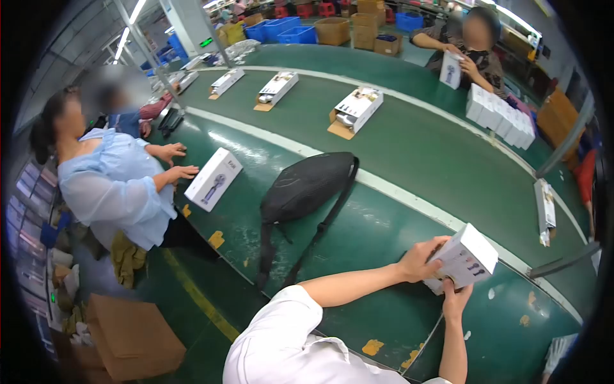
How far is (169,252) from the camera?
1.073 m

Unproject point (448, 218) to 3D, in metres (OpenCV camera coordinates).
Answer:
(0.406, 0.061, 0.462)

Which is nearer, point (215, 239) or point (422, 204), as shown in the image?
point (422, 204)

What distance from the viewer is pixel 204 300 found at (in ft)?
3.553

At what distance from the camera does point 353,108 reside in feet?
2.054

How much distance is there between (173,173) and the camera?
1.993 ft

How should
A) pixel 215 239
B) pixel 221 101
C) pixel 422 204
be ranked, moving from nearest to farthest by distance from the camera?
pixel 422 204 → pixel 215 239 → pixel 221 101

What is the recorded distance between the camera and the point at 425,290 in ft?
1.233

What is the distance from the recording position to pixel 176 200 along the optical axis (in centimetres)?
68.8

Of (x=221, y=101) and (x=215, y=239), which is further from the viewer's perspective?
(x=221, y=101)

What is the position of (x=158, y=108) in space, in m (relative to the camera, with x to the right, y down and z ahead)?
(-1.031, -0.607, 0.969)

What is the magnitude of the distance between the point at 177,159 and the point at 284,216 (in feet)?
2.131

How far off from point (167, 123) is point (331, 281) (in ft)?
4.206

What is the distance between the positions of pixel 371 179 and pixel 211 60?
1825mm

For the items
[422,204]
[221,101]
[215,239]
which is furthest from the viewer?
[221,101]

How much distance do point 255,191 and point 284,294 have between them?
356mm

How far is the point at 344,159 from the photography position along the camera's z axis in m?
0.529

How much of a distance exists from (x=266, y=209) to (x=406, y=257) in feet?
1.205

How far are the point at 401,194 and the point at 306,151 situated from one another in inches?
12.92

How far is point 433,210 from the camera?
47.4 cm

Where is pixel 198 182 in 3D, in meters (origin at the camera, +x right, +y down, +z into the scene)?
(-0.342, -0.045, 0.547)

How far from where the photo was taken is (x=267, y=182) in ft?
2.062
